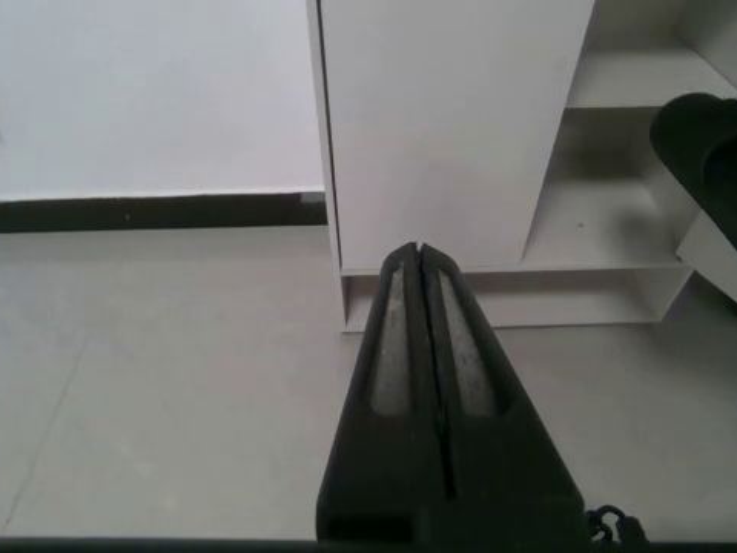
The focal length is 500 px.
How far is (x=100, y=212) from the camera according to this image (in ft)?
2.360

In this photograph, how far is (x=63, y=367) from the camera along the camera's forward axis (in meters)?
0.604

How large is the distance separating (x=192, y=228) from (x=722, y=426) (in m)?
0.730

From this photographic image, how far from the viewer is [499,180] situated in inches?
18.37

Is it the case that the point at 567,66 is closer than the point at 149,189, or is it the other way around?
the point at 567,66

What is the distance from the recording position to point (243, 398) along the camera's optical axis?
577mm

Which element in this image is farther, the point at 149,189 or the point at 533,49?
the point at 149,189

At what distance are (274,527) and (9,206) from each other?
0.583 m

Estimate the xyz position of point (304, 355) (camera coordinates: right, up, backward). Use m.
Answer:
(-0.079, -0.097, -0.613)

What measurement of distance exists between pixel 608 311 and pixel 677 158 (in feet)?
1.203

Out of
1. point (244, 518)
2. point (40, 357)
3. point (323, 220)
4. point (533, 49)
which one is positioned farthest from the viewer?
point (323, 220)

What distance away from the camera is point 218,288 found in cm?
67.7

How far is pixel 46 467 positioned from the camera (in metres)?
0.526

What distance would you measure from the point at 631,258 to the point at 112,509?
60.7 cm

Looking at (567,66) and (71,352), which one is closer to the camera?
(567,66)

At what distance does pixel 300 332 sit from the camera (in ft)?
2.082

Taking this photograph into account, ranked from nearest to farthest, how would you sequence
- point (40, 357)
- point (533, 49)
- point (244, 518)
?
1. point (533, 49)
2. point (244, 518)
3. point (40, 357)

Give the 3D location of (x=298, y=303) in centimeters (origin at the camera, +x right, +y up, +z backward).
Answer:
(-9.3, -3.6, -66.3)

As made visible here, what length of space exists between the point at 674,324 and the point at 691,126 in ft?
1.328

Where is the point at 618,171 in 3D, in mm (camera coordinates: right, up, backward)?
(322, 136, -640)

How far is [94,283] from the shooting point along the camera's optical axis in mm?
683

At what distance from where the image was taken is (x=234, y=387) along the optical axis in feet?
1.922

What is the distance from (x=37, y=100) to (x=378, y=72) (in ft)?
1.561
